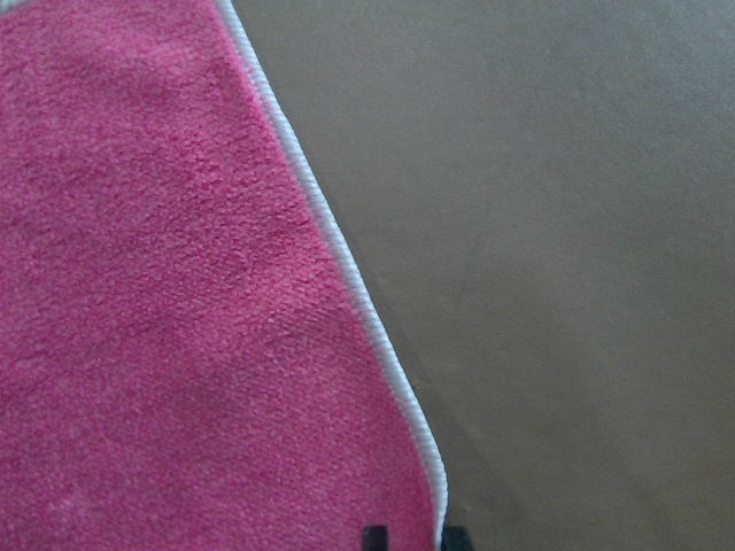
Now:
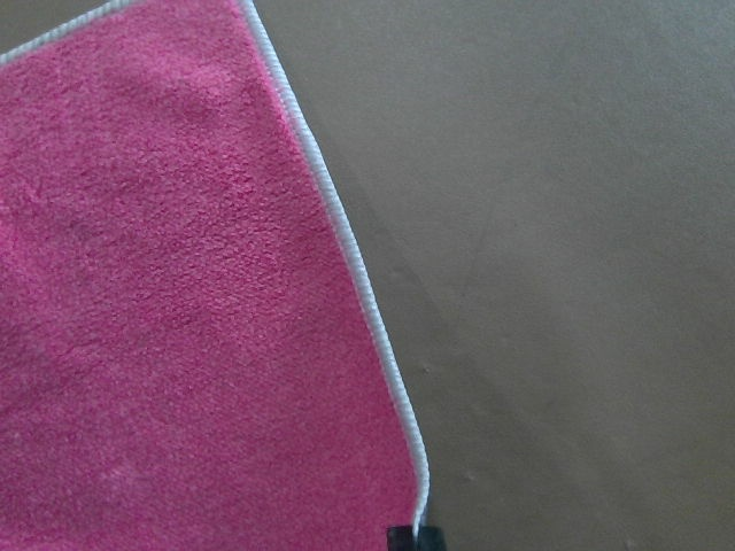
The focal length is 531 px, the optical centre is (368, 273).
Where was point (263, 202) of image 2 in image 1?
[231, 193]
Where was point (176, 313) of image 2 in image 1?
[133, 320]
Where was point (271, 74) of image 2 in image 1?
[240, 52]
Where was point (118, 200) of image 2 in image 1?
[67, 193]
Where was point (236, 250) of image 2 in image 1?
[200, 247]
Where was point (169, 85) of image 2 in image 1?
[124, 64]
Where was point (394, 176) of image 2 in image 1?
[380, 169]
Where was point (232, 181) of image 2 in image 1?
[195, 171]
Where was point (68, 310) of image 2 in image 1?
[10, 319]
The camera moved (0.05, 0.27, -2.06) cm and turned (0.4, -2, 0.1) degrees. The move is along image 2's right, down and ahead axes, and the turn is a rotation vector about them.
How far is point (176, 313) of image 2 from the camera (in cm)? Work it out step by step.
Same point in image 1: (133, 320)
Lens distortion: small
Corrected for the turn = (133, 320) rotated by (-0.4, 2, -0.1) degrees = (155, 323)
Shift in x = 155 − 176 = -21 px
Pixels from centre = 155 − 368 = -213 px
Depth = (focal length × move right − pixels from centre × move ahead) / shift = (531 × 0.05 − (-213) × (-2.06)) / (-21) = (26.55 − 438.78) / (-21) = -412.23 / (-21) = 19.6 cm
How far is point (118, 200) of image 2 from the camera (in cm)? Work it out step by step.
Same point in image 1: (67, 193)
Lens distortion: small
Corrected for the turn = (67, 193) rotated by (-0.4, 2, -0.1) degrees = (91, 199)
Shift in x = 91 − 118 = -27 px
Pixels from centre = 91 − 368 = -277 px
Depth = (focal length × move right − pixels from centre × move ahead) / shift = (531 × 0.05 − (-277) × (-2.06)) / (-27) = (26.55 − 570.62) / (-27) = -544.07 / (-27) = 20.2 cm
